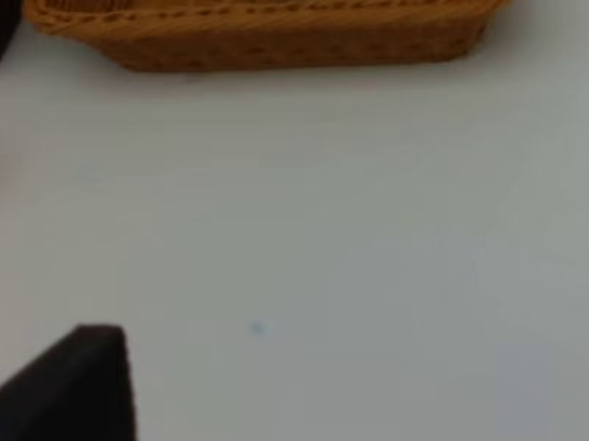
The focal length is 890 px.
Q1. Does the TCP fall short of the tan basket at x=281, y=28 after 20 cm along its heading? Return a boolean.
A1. True

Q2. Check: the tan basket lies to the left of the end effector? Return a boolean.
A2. True

